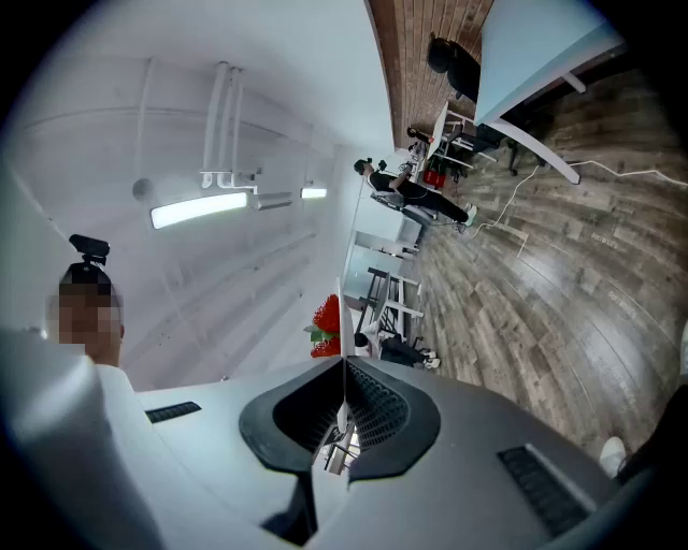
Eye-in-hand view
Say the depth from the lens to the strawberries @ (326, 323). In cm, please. ~13.9 cm
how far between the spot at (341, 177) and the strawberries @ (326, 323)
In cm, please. ~510.0 cm
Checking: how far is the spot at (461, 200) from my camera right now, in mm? ~2117 mm
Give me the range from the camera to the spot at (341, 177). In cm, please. ~431.7 cm
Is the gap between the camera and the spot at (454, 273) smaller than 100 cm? no
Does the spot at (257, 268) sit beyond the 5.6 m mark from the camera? no
